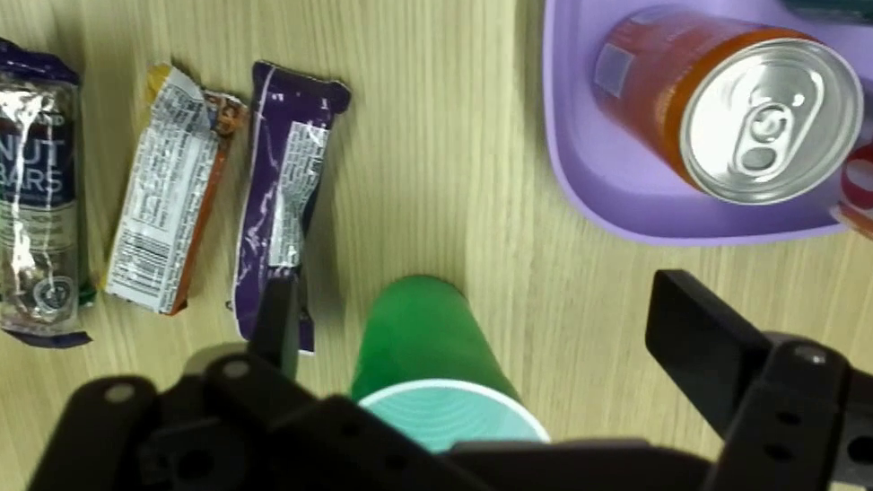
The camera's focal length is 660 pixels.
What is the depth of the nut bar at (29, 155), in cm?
32.7
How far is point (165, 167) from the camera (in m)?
0.316
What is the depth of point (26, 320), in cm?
32.9
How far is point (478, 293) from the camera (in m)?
0.355
